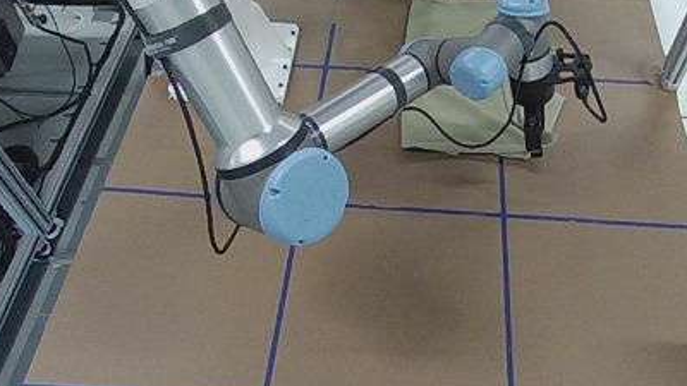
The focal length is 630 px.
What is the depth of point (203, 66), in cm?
65.7
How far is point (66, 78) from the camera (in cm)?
246.2
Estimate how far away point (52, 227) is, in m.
2.152
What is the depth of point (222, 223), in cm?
121.9
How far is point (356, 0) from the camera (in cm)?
161.7
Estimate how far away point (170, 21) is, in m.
0.631
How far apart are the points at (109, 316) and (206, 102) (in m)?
0.592
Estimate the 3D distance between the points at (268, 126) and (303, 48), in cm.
86.9
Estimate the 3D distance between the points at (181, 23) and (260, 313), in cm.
59.8
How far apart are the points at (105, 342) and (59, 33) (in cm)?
203.8
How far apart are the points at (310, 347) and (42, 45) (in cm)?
221.4
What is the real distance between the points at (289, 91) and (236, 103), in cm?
76.2
